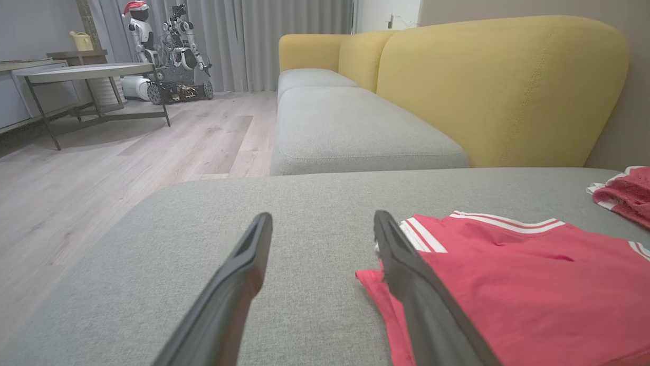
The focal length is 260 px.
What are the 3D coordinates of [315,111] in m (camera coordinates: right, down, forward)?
(-0.037, -0.270, 0.983)

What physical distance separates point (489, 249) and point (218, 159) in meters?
1.479

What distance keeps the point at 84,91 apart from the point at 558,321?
10.506ft

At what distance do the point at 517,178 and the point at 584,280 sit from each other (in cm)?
31.9

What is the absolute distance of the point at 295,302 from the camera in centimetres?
24.1

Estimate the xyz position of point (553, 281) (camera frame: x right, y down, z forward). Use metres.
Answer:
(0.194, 0.083, 0.208)

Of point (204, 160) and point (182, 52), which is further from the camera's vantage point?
point (182, 52)

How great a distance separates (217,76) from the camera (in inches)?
139.50

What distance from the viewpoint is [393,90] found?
1390 millimetres

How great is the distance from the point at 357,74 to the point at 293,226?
6.339 ft

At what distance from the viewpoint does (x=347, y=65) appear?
235.3 centimetres

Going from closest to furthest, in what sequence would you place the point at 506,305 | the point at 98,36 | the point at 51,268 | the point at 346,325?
1. the point at 506,305
2. the point at 346,325
3. the point at 51,268
4. the point at 98,36

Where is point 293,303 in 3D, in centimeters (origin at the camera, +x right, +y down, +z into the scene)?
(-3.1, 11.6, 24.0)

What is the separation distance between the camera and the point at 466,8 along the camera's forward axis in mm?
1315

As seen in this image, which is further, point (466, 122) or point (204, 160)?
point (204, 160)

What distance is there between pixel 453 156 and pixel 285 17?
3434 mm

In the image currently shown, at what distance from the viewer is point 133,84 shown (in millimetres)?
2948

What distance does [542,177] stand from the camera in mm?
495

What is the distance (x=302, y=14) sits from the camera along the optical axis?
3.373 meters

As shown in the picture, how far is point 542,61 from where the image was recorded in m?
0.607

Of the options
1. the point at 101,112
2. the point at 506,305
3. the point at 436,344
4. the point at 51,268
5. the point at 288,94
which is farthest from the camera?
the point at 101,112

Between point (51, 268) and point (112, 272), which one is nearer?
point (112, 272)

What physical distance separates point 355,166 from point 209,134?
157.2 centimetres
